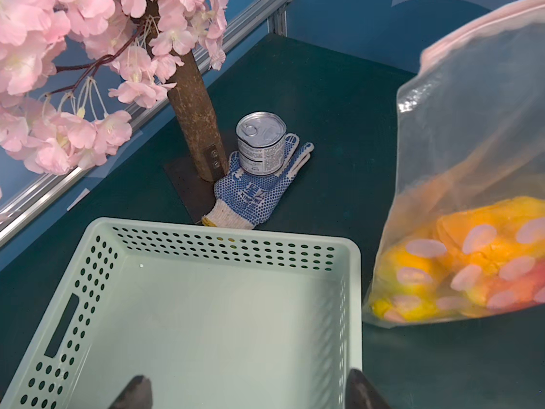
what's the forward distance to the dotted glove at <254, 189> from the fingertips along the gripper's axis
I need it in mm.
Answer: Approx. 377 mm
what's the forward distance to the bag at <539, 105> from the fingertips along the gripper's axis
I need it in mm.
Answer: Approx. 106 mm
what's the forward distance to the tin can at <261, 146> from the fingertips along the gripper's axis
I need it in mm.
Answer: Approx. 381 mm
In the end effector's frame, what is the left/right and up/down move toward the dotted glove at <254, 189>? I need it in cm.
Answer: Right: 1.4 cm; down: 12.8 cm
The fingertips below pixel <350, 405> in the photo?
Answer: No
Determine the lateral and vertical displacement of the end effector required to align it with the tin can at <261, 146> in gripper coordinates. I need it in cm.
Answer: Right: 2.4 cm; down: 6.5 cm
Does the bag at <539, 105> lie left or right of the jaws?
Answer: Right
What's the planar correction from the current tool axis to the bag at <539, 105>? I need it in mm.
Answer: Right: 151 mm; up: 51 mm
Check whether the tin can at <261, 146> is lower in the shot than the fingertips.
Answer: No
